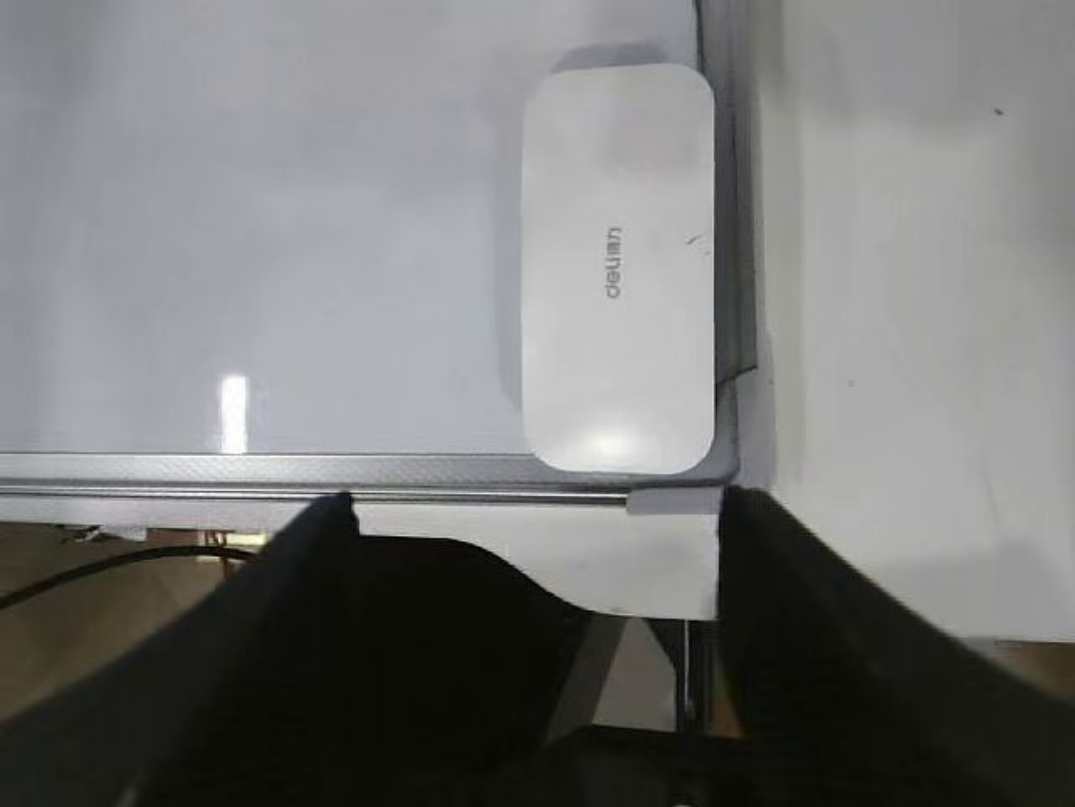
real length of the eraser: 129 mm
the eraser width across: 59 mm
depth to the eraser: 253 mm
